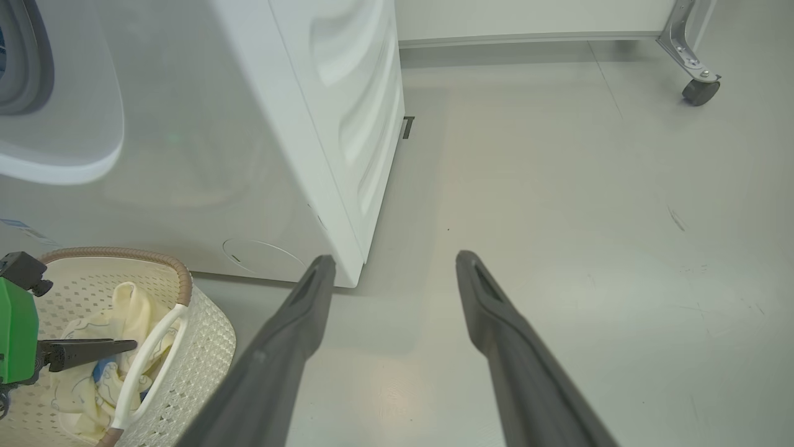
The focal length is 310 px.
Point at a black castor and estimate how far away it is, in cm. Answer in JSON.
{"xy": [701, 90], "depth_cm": 57.5}
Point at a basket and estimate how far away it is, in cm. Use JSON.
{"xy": [87, 270], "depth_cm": 39.2}
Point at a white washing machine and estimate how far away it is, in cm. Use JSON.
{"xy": [202, 113], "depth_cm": 20.8}
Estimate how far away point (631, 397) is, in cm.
32.4
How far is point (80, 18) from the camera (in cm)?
18.0
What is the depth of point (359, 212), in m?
0.392
